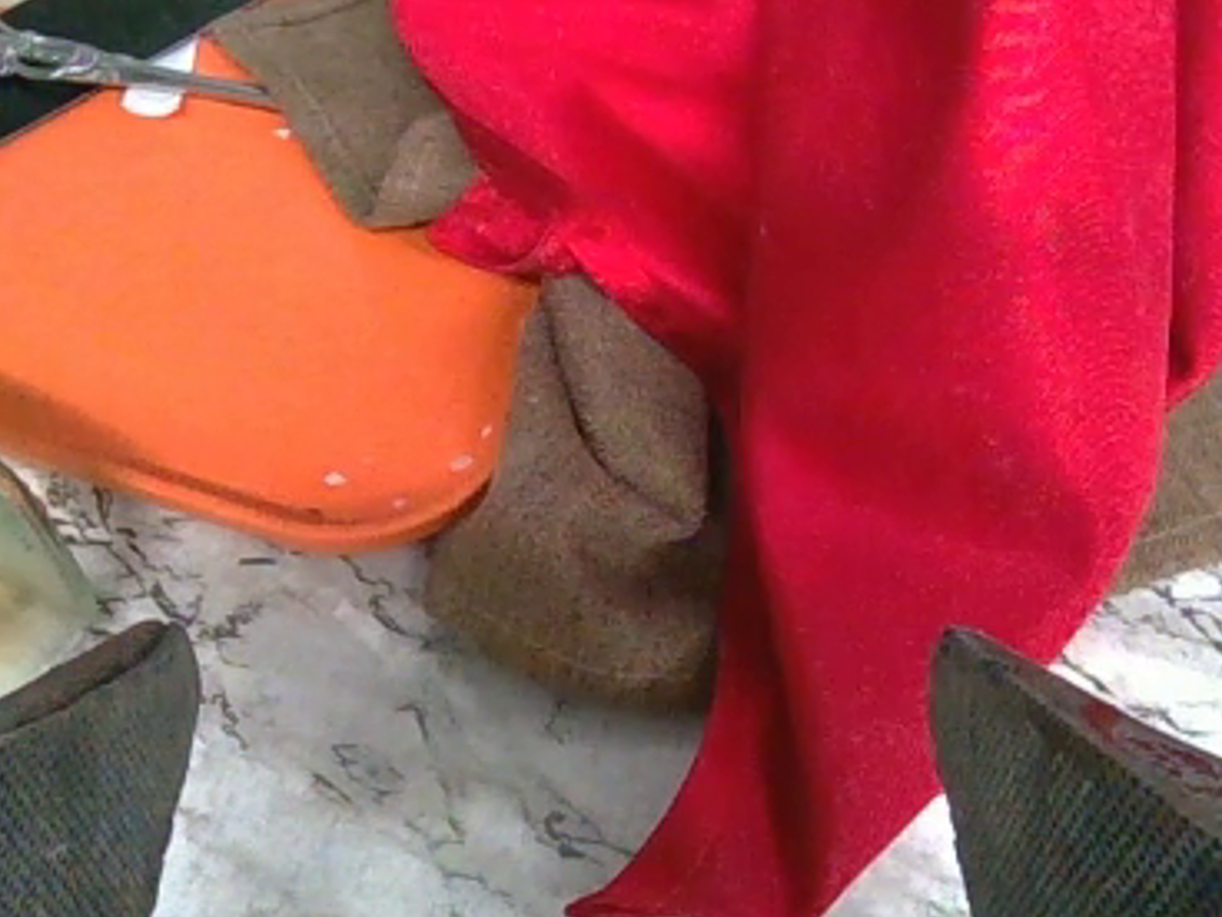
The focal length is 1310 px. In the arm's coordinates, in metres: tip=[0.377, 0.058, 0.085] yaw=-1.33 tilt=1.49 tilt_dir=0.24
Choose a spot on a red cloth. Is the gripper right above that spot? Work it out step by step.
Red cloth: at (898, 34)
Going straight down, the gripper lands at: (524, 885)
Offset right in the image ≈ 0.053 m
Offset up in the image ≈ 0.092 m
Image right, in the arm's axes = (cos(yaw), sin(yaw)) = (cos(-1.33), sin(-1.33)) = (0.238, -0.971)
Image up, in the arm's axes = (-sin(yaw), cos(yaw)) = (0.971, 0.238)
Move = offset right × image right + offset up × image up = 0.053 × (0.238, -0.971) + 0.092 × (0.971, 0.238) = (0.102, -0.030) m
Target = tip + move = (0.377, 0.058) + (0.102, -0.030) = (0.479, 0.028) m
Length of the move = √(0.102² + (-0.030)²) = 0.106 m
Lined up (within 0.02 m)? 0.106 ≥ 0.02, so no
